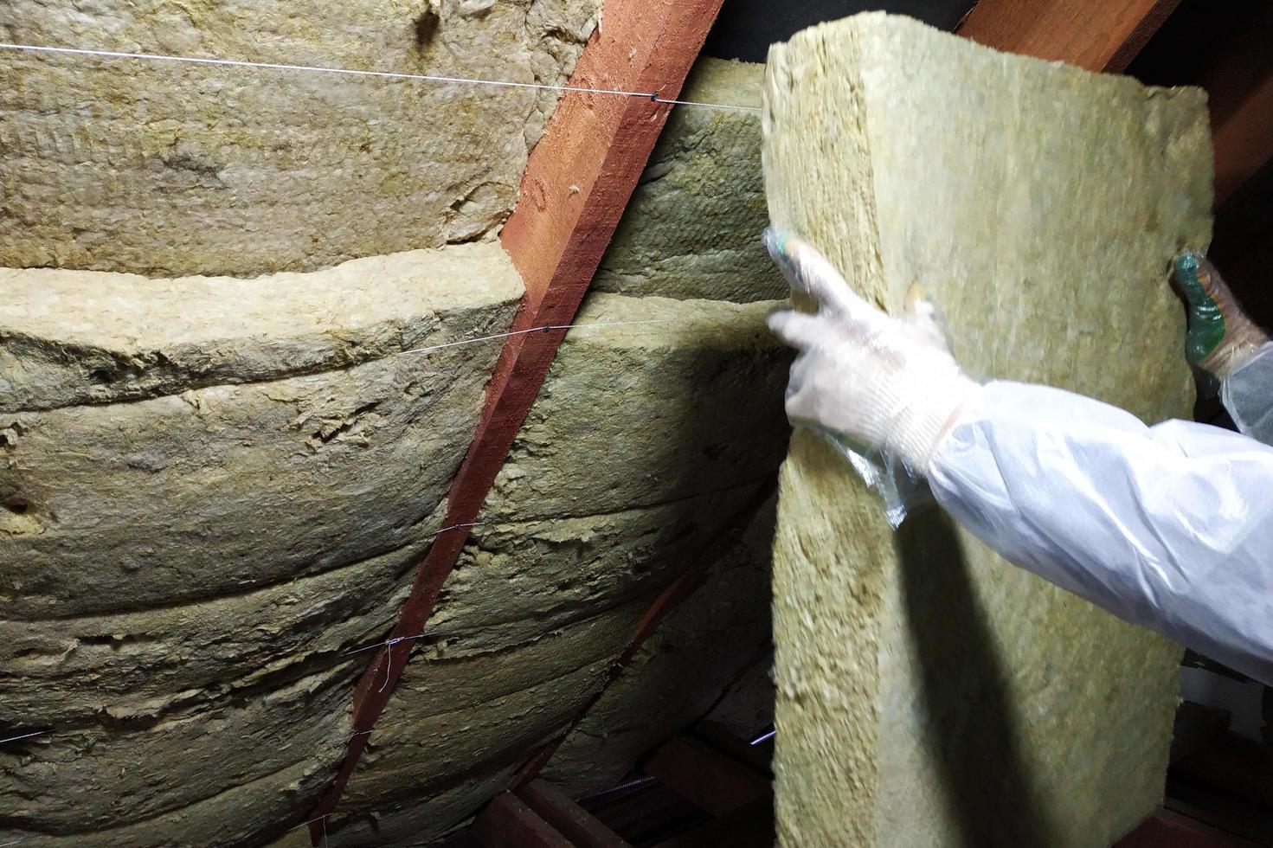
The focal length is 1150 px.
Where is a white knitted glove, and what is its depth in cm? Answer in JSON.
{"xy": [867, 363], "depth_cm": 85.7}
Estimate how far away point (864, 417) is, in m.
0.867
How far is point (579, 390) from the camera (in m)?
1.121
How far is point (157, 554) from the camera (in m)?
0.981
